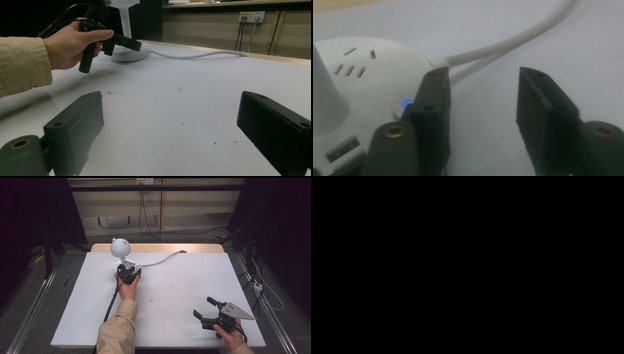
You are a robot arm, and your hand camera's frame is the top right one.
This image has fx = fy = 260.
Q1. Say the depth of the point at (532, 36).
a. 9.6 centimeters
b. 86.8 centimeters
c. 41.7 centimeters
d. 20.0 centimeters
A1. d. 20.0 centimeters

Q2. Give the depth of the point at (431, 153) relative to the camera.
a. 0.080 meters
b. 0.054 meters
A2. a. 0.080 meters

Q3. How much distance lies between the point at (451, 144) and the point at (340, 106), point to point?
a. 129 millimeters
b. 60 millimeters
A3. b. 60 millimeters

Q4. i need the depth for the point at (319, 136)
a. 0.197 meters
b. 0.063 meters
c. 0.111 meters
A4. c. 0.111 meters

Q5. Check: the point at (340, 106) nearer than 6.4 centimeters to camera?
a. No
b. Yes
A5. a. No

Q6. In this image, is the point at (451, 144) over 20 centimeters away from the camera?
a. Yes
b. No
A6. b. No

